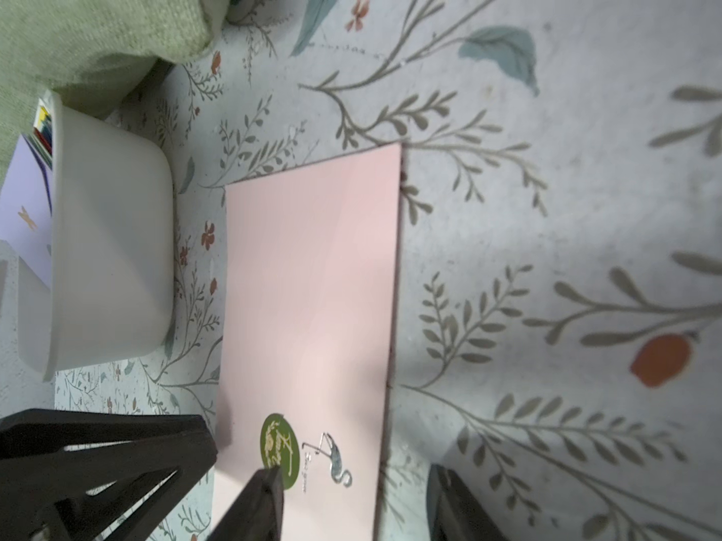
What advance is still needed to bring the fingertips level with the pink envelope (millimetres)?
around 74 mm
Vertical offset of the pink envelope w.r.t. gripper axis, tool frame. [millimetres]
52 mm up
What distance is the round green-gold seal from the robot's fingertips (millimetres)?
around 66 mm
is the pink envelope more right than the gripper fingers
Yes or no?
no
